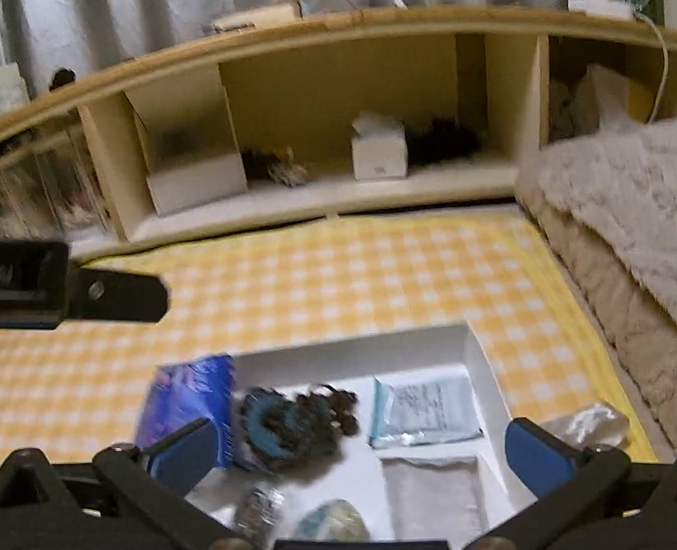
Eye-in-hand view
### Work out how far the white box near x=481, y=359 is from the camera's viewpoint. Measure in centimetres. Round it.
38 centimetres, roughly.

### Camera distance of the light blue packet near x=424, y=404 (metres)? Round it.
Roughly 0.39 metres.

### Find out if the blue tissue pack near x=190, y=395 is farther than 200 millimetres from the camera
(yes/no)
yes

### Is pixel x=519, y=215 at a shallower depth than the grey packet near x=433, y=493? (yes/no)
no

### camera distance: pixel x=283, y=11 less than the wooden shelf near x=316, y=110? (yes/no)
yes

